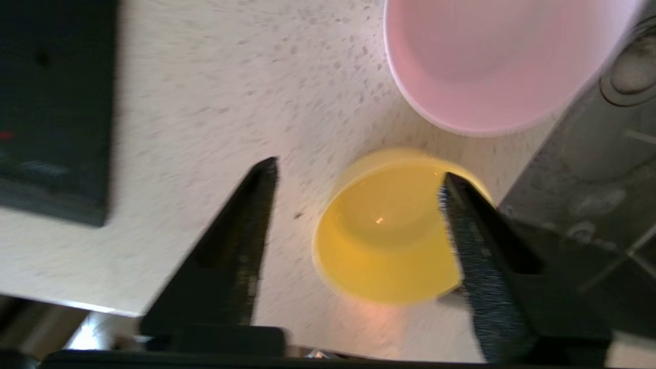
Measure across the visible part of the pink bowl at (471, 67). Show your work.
Real size ~ 12.1 cm
Edge pixels: (390, 67), (599, 67)
Apparent size = 599 - 390 = 209 px
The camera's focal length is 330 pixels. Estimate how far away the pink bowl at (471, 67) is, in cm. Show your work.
Distance = focal length * real size / apparent size = 330 * 12.1 / 209 = 19.1 cm
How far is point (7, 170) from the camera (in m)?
0.22
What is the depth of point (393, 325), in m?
0.34
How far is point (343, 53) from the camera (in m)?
0.20
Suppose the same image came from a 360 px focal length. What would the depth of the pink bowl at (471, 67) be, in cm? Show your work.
Distance = focal length * real size / apparent size = 360 * 12.1 / 209 = 20.8 cm
